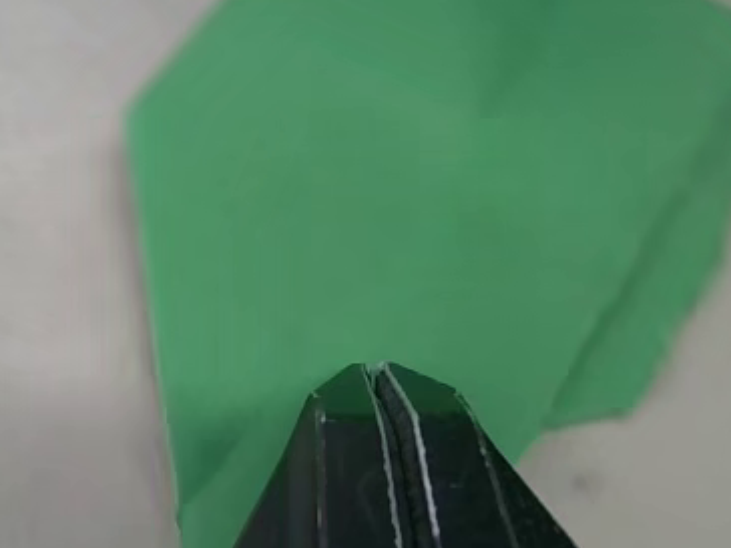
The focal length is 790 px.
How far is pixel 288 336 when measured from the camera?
104 mm

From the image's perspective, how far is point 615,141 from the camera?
0.128m

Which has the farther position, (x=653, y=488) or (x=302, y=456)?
(x=653, y=488)

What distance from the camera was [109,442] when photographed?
0.334 feet

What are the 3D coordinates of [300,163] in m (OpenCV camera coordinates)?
(-0.010, -0.016, 0.118)

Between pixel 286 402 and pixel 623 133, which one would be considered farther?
pixel 623 133

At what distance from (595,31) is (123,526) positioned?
0.109m

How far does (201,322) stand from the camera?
0.104 meters

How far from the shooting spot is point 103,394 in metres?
0.105

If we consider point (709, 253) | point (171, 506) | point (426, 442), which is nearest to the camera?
point (426, 442)

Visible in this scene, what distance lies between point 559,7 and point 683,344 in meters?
0.061

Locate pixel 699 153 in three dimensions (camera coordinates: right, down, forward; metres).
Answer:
(0.052, -0.019, 0.129)

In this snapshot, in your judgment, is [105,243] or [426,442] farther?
[105,243]

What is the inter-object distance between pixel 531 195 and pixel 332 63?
0.124ft

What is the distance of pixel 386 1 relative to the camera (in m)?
0.135

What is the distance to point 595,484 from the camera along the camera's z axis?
110 millimetres

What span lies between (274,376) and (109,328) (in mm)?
27

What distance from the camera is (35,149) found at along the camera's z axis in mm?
127

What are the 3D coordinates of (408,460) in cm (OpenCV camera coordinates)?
(0.4, 1.7, 7.1)

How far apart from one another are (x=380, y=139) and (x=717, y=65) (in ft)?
0.200

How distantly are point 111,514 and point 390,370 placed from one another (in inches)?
1.60

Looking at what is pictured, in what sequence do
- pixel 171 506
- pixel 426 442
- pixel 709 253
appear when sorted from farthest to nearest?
1. pixel 709 253
2. pixel 171 506
3. pixel 426 442

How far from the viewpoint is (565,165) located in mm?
124
